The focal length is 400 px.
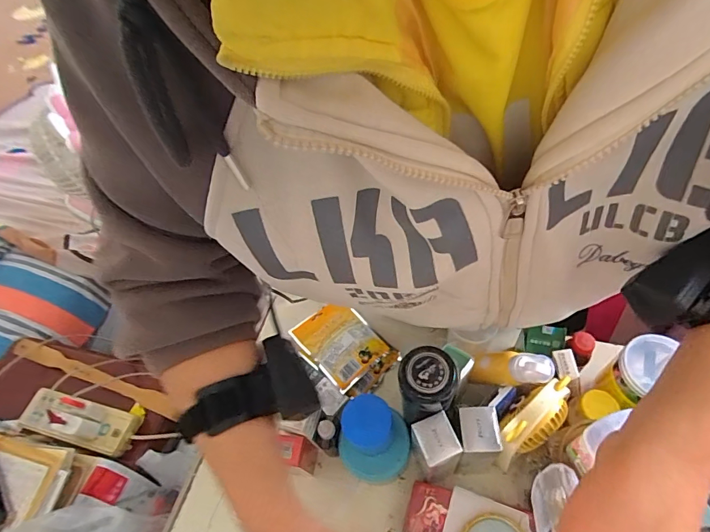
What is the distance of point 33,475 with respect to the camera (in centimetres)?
69.9

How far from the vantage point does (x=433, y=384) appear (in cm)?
44.6

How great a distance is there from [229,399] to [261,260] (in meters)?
0.13

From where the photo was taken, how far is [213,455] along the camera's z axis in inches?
11.92

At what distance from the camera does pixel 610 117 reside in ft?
0.54

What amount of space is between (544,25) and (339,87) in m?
0.10

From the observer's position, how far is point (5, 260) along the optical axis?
3.672 ft

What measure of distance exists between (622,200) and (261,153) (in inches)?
8.64

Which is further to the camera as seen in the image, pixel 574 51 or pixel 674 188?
pixel 674 188

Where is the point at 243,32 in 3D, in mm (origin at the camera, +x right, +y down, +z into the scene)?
(-36, -76, 134)

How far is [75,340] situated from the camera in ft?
3.42

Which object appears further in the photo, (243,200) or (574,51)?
(243,200)

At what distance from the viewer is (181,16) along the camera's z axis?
14.5 cm

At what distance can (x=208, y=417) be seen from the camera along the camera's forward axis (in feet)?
1.01

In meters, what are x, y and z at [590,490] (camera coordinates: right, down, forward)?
(0.117, 0.111, 0.193)

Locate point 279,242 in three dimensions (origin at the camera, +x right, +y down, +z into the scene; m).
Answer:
(-0.045, -0.014, 0.243)

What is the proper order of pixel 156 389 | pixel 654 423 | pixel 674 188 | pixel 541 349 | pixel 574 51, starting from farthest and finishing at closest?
1. pixel 156 389
2. pixel 541 349
3. pixel 674 188
4. pixel 654 423
5. pixel 574 51

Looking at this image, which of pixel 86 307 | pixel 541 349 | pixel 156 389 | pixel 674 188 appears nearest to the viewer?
pixel 674 188

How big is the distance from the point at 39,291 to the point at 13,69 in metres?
1.58

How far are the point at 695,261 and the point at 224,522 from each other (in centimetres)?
61.8

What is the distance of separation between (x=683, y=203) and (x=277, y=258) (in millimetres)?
242

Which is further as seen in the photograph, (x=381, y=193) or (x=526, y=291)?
(x=526, y=291)

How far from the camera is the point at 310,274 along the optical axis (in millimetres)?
267
